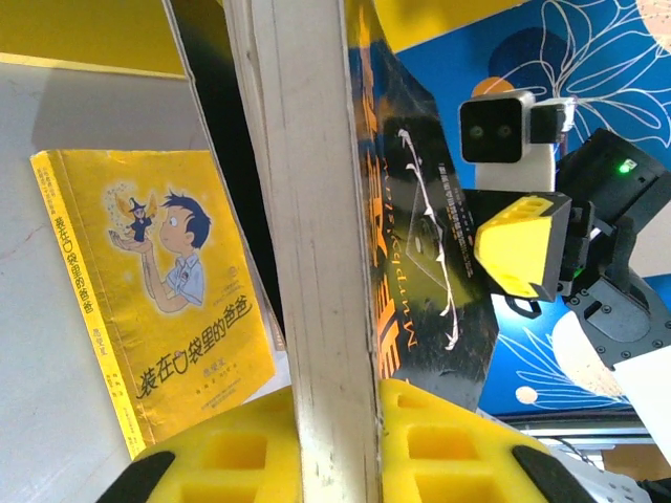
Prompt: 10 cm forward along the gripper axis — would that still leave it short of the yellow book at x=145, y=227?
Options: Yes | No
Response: Yes

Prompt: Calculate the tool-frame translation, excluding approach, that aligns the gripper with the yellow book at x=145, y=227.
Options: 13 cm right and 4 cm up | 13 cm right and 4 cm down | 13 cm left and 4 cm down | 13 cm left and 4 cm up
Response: 13 cm left and 4 cm down

